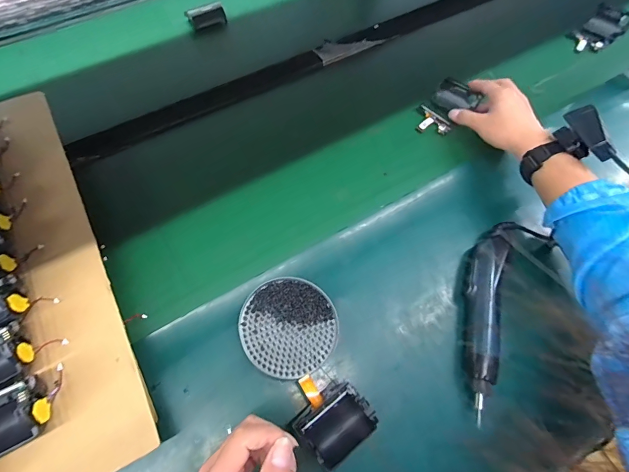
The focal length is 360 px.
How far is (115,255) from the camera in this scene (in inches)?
17.64

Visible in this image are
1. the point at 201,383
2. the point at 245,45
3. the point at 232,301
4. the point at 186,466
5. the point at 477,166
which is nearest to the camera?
the point at 186,466

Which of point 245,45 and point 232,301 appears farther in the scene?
point 245,45

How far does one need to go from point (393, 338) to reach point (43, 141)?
52.4 centimetres

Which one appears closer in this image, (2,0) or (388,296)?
(388,296)

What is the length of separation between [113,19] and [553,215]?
83.1 cm

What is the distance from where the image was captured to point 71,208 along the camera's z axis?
1.348 feet

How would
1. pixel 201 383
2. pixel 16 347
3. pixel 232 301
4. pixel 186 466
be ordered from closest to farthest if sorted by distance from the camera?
pixel 16 347 < pixel 186 466 < pixel 201 383 < pixel 232 301

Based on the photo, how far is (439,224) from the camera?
1.714 ft

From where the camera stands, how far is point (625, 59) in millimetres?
692

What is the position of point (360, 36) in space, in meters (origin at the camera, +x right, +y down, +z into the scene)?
(0.082, -0.376, 0.688)

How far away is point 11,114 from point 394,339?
592 mm

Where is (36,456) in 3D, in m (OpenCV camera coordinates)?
(-0.258, 0.205, 0.303)

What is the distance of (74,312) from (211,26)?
0.602 meters

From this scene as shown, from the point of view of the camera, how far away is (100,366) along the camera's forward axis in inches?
13.38

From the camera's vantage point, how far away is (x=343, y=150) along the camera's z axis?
1.958ft

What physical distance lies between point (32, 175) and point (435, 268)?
53.7cm

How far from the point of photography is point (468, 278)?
1.524 feet

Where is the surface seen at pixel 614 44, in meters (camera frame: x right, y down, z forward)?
(0.552, -0.356, 0.734)

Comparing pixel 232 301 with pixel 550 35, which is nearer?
pixel 232 301

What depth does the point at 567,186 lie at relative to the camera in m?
0.463

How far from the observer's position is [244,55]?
0.743 m

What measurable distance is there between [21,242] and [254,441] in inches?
13.72
